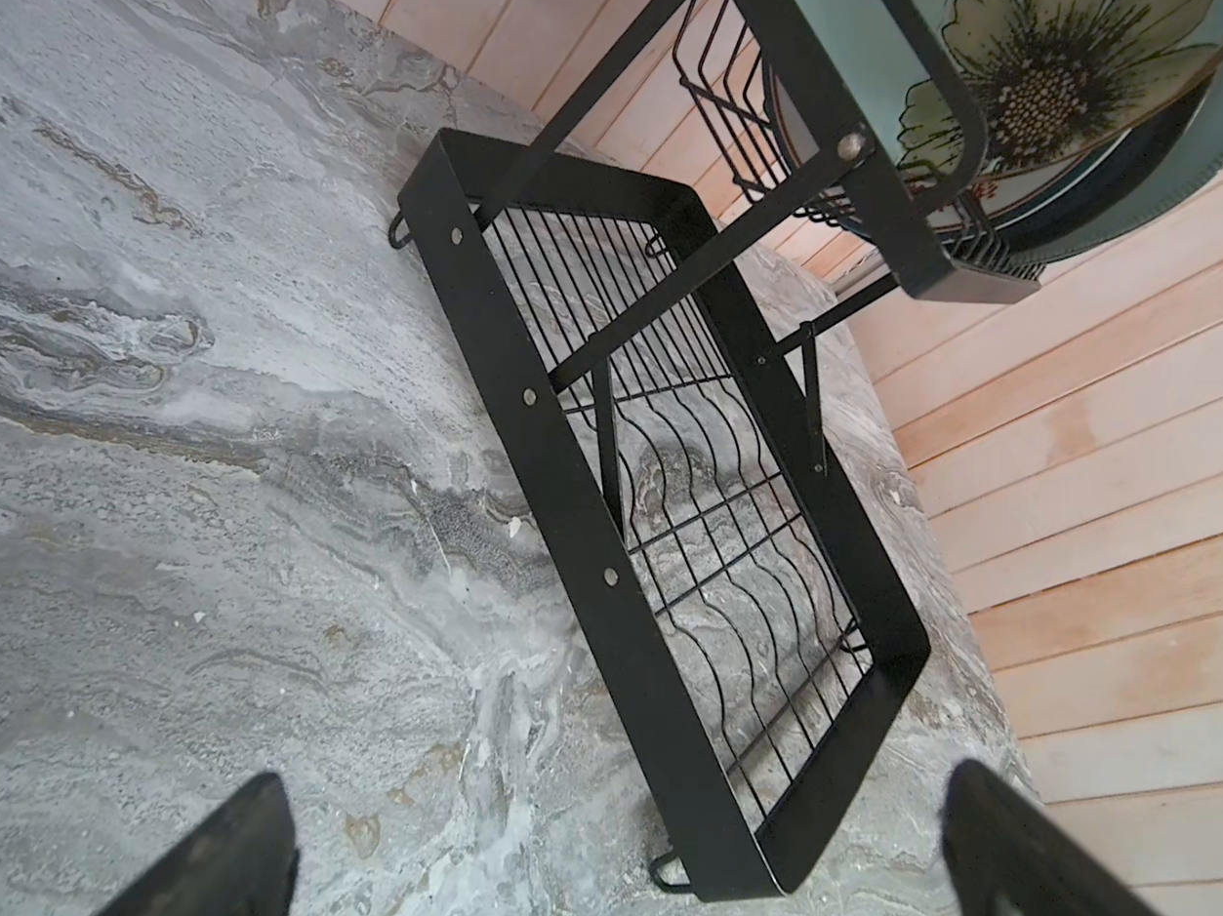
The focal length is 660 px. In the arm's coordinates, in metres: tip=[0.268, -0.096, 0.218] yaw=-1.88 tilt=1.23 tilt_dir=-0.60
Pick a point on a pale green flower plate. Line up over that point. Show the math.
Pale green flower plate: pixel (1058, 59)
Spot straight below the gripper: (219, 912)
Gap right in the picture ≈ 0.153 m
Gap up in the picture ≈ 0.254 m
Picture right, in the arm's axes = (cos(yaw), sin(yaw)) = (cos(-1.88), sin(-1.88)) = (-0.304, -0.953)
Picture up, in the arm's axes = (-sin(yaw), cos(yaw)) = (0.953, -0.304)
Move = gap right * picture right + gap up * picture up = 0.153 * (-0.304, -0.953) + 0.254 * (0.953, -0.304) = (0.196, -0.223) m
Target = tip + move = (0.268, -0.096) + (0.196, -0.223) = (0.464, -0.319) m
Length of the move = sqrt(0.196^2 + (-0.223)^2) = 0.297 m
Lined up before the move (within 0.02 m)? 0.297 >= 0.02, so no
